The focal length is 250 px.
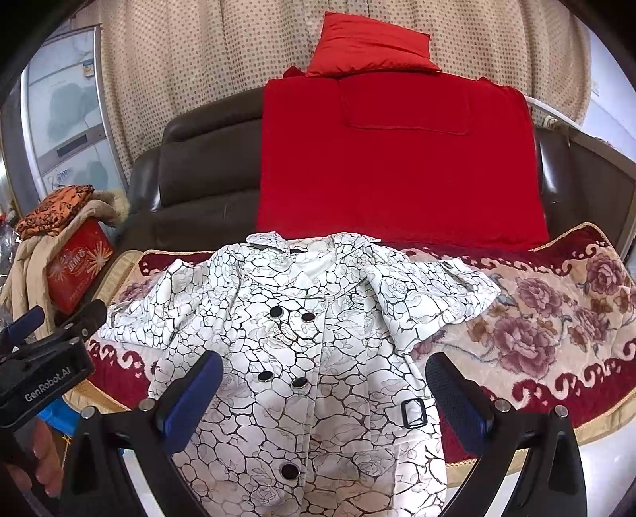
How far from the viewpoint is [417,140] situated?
543mm

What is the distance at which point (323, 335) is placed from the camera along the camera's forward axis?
376mm

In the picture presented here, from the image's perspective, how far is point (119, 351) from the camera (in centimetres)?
38.6

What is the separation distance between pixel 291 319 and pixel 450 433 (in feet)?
0.996

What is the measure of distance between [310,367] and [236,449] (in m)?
0.158

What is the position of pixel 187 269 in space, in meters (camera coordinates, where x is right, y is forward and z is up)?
(-0.268, 0.435, 0.020)

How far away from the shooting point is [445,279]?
0.413 metres

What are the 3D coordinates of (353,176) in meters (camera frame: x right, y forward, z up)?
(0.082, 0.589, 0.264)

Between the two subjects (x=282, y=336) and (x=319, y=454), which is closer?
(x=319, y=454)

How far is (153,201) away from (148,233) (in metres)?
0.160

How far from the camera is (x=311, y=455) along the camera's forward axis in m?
0.236

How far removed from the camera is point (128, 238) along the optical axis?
0.680m

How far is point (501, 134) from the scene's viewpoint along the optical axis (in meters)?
0.475

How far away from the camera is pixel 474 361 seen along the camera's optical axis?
0.971ft

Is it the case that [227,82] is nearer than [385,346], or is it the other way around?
[385,346]

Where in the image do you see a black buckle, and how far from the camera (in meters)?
[413, 414], 0.240 meters

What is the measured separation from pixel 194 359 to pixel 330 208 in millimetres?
466

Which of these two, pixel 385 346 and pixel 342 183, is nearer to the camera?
pixel 385 346

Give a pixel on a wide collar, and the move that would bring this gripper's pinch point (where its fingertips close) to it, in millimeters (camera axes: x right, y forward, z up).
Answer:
(278,242), offset (-96, 390, 115)
